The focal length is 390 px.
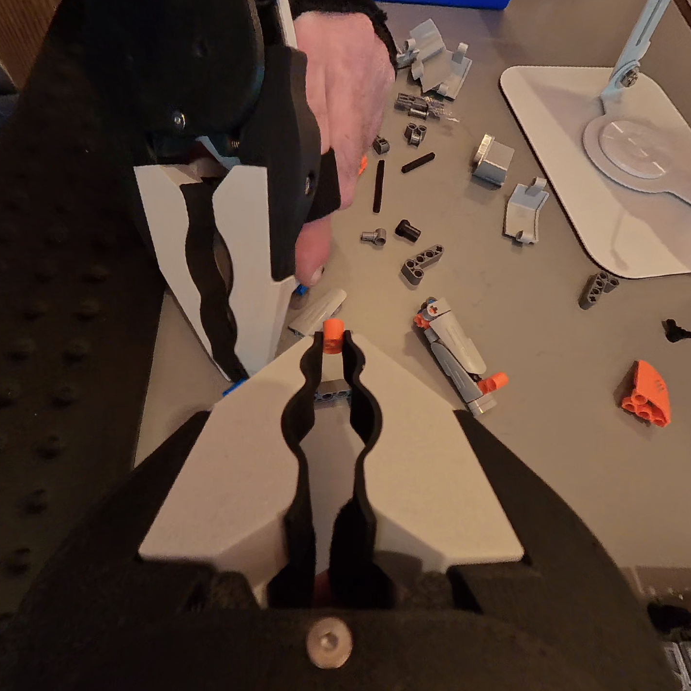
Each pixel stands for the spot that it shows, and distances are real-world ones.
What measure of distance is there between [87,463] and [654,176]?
42.9 centimetres

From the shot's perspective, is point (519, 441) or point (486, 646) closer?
point (486, 646)

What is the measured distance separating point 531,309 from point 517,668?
9.65 inches

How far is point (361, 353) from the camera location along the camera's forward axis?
0.117 metres

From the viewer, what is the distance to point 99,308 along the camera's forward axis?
18.8 centimetres

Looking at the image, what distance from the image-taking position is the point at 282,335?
0.732 ft

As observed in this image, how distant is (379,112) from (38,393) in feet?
0.653

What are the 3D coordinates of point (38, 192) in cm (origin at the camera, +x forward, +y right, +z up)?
(21.2, -16.5, 8.1)

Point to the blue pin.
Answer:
(233, 386)

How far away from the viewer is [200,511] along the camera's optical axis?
0.067 meters

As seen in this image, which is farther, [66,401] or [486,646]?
[66,401]

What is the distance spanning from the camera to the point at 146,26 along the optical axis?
5.21 inches

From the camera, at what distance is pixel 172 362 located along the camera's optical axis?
0.670 feet

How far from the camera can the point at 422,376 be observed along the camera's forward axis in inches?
8.89

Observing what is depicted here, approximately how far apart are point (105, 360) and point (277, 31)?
147mm

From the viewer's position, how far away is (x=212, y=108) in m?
0.134

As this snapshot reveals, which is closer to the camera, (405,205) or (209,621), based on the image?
(209,621)

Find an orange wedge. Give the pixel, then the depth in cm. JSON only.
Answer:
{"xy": [646, 394], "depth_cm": 22.7}

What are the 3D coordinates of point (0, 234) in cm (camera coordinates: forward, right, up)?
(19.7, -17.5, 5.5)
